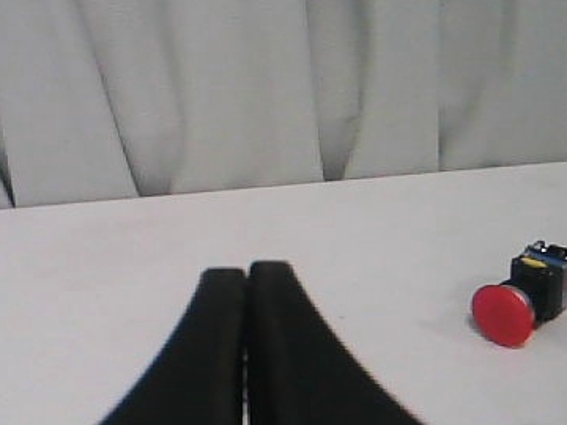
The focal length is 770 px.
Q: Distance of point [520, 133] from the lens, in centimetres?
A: 69.2
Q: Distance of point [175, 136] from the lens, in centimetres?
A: 68.6
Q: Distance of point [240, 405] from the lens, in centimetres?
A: 9.5
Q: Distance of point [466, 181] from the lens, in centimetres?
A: 70.6
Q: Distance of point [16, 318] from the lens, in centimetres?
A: 56.6
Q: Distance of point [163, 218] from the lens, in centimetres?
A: 69.8
